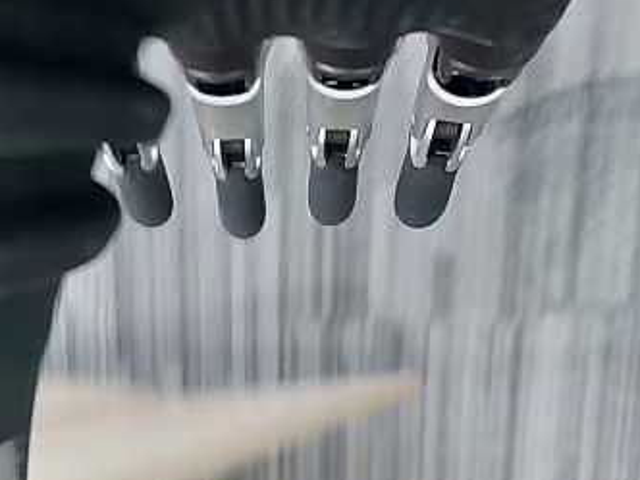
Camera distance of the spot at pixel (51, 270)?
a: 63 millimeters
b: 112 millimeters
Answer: a
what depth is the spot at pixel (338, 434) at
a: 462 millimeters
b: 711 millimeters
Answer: b
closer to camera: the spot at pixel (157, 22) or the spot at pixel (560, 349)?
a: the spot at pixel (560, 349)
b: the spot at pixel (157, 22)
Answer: b
